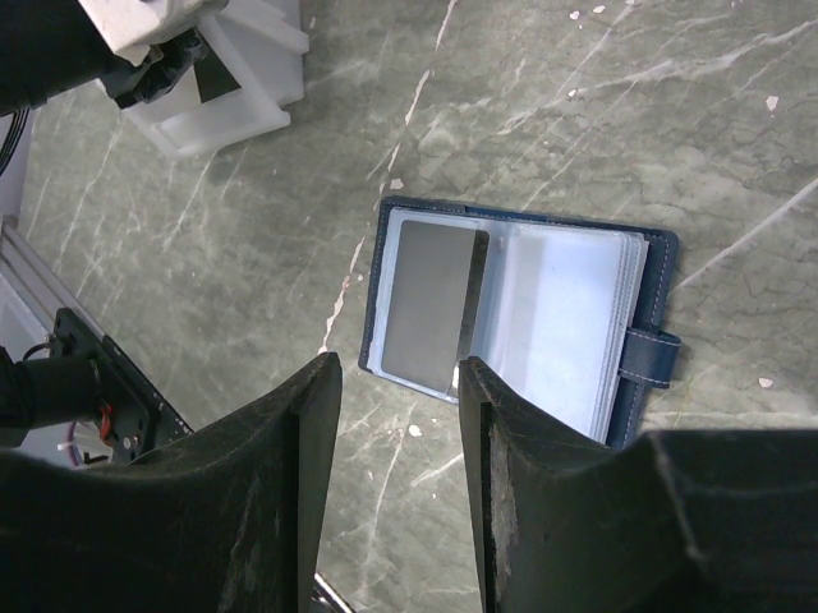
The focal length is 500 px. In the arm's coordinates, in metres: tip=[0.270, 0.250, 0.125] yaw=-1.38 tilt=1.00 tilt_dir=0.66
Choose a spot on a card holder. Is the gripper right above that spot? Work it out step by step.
Card holder: pixel (652, 350)
Where the gripper would land: (537, 334)
Offset right in the image ≈ 0.049 m
Offset up in the image ≈ -0.003 m
Image right, in the arm's axes = (cos(yaw), sin(yaw)) = (cos(-1.38), sin(-1.38)) = (0.190, -0.982)
Image up, in the arm's axes = (-sin(yaw), cos(yaw)) = (0.982, 0.190)
Move = offset right × image right + offset up × image up = 0.049 × (0.190, -0.982) + (-0.003) × (0.982, 0.190) = (0.006, -0.049) m
Target = tip + move = (0.270, 0.250) + (0.006, -0.049) = (0.276, 0.201) m
Distance to move = √(0.006² + (-0.049)²) = 0.049 m
Lined up (within 0.02 m)? 0.049 ≥ 0.02, so no
